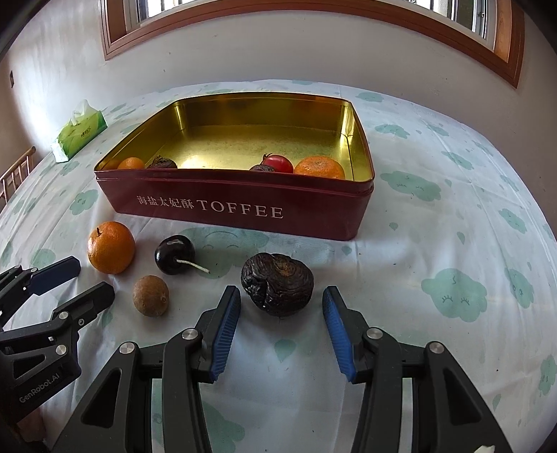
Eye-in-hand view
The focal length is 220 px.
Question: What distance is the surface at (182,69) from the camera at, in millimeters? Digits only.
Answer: 566

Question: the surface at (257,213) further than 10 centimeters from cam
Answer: yes

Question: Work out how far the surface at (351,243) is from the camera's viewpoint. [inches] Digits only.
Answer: 5.9

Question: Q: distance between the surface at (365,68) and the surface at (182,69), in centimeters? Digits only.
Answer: 58.8

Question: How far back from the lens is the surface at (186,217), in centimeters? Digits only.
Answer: 16.2

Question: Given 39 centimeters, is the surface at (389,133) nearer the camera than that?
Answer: yes

